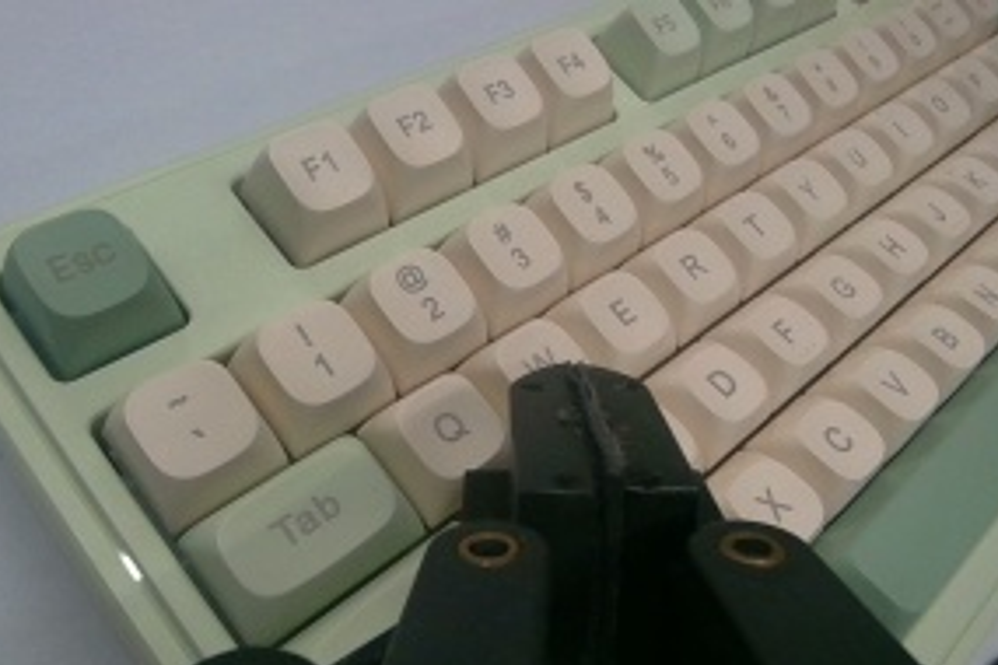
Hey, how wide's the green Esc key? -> About 19 mm.
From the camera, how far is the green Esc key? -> About 99 mm.
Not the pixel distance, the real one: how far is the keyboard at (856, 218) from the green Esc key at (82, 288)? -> About 144 mm.
